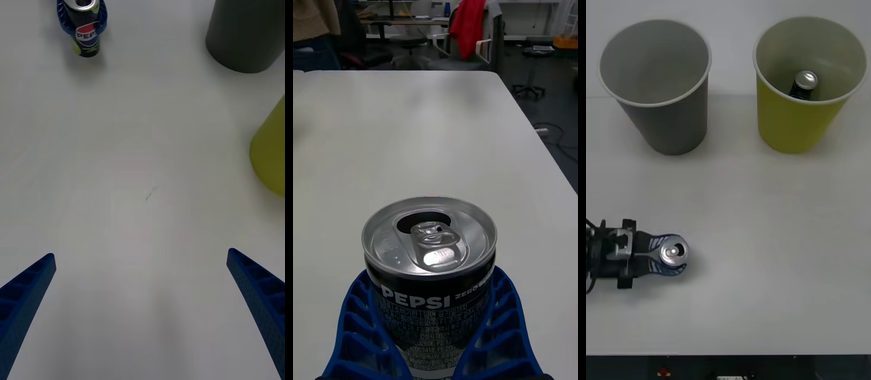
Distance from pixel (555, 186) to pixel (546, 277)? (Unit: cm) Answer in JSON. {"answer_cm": 14.0}
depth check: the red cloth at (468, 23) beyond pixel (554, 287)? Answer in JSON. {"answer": true}
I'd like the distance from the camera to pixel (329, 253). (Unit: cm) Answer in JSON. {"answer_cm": 22.6}
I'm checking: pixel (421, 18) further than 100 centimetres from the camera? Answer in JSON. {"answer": true}
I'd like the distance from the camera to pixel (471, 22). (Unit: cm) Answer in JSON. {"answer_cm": 215.0}
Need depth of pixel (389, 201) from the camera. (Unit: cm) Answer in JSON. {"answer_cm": 28.3}
